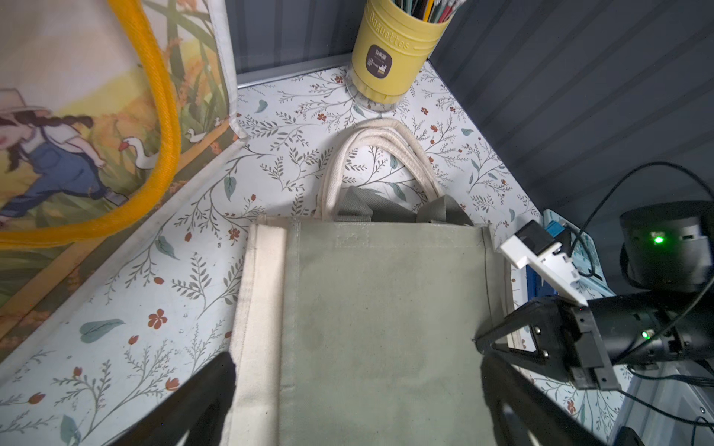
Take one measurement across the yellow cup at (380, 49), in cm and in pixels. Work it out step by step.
Actual span ≈ 10.2 cm
Edge pixels: (356, 41), (423, 64)
Span in the image = √((423 - 356)² + (64 - 41)²) = 71 px
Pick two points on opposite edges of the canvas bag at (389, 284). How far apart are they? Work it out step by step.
Actual span ≈ 25.9 cm
Edge pixels: (284, 280), (506, 289)
Span in the image = √((506 - 284)² + (289 - 280)²) = 222 px
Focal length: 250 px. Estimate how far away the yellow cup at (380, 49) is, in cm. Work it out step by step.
Distance = focal length · actual span / span in the image = 250 · 10.2 / 71 = 35.9 cm
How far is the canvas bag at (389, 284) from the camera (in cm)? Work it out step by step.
Distance = focal length · actual span / span in the image = 250 · 25.9 / 222 = 29.2 cm
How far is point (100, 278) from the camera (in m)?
0.246
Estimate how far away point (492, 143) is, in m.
0.577
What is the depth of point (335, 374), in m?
0.240
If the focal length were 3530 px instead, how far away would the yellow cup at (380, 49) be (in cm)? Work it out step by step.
Distance = focal length · actual span / span in the image = 3530 · 10.2 / 71 = 507.1 cm
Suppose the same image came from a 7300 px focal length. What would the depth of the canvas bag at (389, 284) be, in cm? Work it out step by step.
Distance = focal length · actual span / span in the image = 7300 · 25.9 / 222 = 851.7 cm
